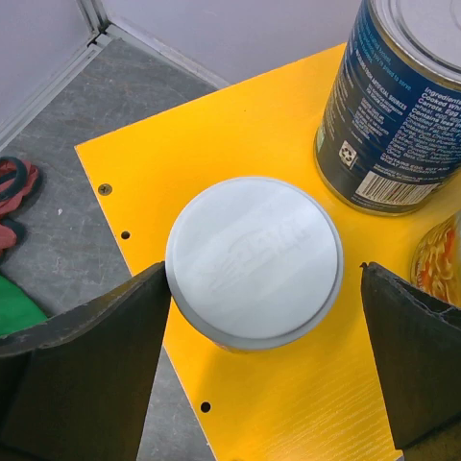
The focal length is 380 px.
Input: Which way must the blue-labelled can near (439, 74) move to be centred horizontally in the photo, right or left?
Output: left
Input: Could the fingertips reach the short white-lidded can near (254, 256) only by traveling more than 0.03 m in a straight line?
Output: Nope.
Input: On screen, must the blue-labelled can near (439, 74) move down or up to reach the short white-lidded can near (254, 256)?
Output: down
